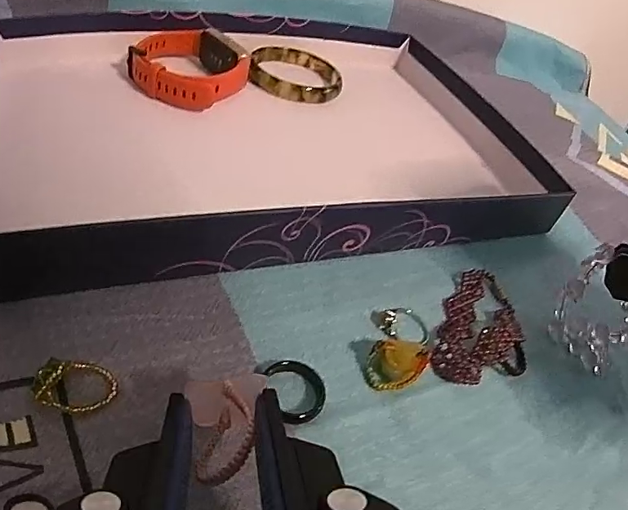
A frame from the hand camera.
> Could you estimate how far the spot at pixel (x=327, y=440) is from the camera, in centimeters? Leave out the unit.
15.1
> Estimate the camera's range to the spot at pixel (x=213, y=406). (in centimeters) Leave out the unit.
12.6
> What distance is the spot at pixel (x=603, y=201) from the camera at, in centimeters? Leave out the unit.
34.5
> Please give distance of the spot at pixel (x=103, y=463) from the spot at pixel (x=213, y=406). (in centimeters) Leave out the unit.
3.6
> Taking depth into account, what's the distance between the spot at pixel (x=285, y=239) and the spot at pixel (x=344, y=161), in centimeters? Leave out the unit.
9.1
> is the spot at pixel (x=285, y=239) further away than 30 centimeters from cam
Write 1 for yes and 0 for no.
0
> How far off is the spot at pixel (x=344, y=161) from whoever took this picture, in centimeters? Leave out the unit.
25.9
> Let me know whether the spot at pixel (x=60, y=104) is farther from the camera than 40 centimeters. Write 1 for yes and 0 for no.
0
